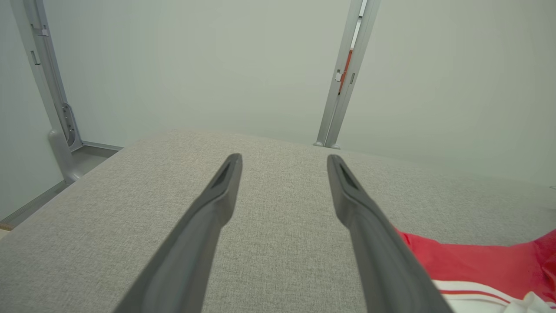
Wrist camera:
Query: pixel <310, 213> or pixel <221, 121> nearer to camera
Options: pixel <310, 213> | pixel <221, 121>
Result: pixel <310, 213>
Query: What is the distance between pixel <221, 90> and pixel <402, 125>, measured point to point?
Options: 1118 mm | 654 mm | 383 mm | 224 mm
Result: 654 mm
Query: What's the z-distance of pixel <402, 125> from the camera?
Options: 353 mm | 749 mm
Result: 749 mm
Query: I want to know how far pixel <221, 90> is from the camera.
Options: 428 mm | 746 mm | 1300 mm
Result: 746 mm
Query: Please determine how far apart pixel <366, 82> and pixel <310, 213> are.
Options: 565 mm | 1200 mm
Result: 565 mm
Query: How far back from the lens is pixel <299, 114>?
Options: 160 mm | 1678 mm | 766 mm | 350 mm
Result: 766 mm
